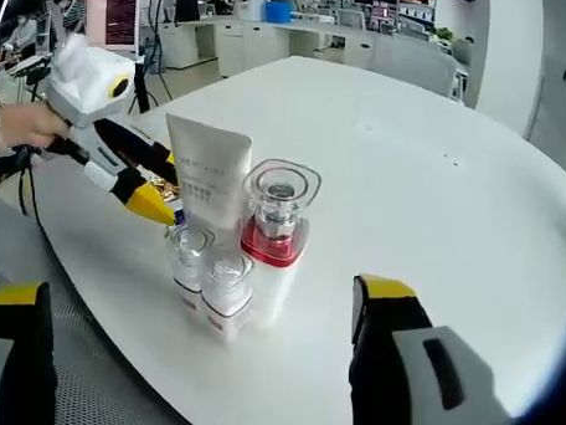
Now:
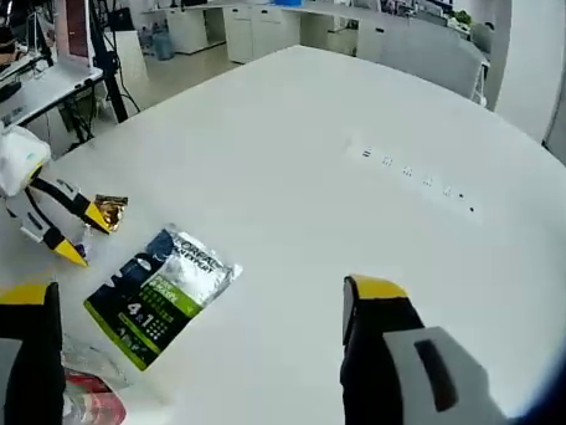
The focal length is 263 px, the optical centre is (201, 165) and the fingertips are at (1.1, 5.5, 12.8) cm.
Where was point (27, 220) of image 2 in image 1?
[99, 155]
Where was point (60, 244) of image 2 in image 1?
[140, 187]
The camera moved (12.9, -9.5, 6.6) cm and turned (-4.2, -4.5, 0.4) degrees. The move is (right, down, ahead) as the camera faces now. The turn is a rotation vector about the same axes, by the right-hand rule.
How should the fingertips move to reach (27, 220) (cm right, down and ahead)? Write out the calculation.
Match in image 1: (99, 155)
Lens distortion: too large to triangulate
Depth ~ 26.2 cm
Right of the camera ~ -21.0 cm
Down from the camera ~ 6.7 cm
From the fingertips = (right, down, depth) - fingertips = (-21.0, 6.7, 26.2) - (1.1, 5.5, 12.8) = (-22.1, 1.2, 13.4) cm
Between the fingers? no
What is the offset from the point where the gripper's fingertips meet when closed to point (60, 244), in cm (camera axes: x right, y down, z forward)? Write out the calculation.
Match in image 1: (140, 187)
Lens distortion: too large to triangulate
Depth ~ 28.0 cm
Right of the camera ~ -17.5 cm
Down from the camera ~ 9.7 cm
From the fingertips = (right, down, depth) - fingertips = (-17.5, 9.7, 28.0) - (1.1, 5.5, 12.8) = (-18.6, 4.2, 15.2) cm
Between the fingers? no
